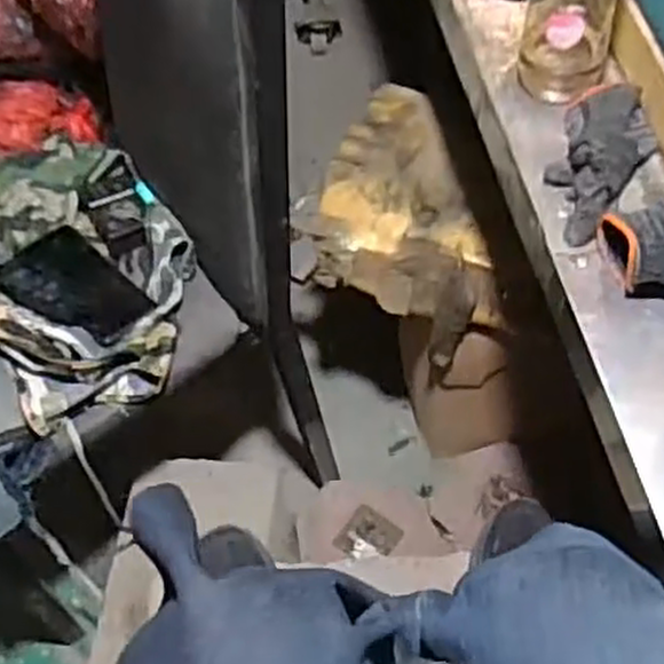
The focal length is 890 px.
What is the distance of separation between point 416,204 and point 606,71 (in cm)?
33.8

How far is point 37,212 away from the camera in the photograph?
106.5cm

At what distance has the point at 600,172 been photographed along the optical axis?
28.32 inches

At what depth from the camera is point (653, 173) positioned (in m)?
0.756

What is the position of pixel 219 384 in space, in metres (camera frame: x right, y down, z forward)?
(-0.183, 0.090, 1.471)

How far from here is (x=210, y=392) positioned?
1469mm

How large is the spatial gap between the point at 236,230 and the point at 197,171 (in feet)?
0.229

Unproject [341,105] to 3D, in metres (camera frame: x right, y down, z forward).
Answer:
(0.027, -0.495, 2.067)

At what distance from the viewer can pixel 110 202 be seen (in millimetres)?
1067

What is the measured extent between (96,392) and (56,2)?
60.6cm

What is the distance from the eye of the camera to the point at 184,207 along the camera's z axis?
3.324 feet

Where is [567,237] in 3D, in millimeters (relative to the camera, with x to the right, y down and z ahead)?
(190, -74, 718)

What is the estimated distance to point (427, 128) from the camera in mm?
1193

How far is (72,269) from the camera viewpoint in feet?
3.472

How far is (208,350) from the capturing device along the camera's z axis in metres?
1.027

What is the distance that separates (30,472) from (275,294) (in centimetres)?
31.7

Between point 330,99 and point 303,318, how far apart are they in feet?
2.166

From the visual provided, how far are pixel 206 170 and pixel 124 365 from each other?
0.219 meters
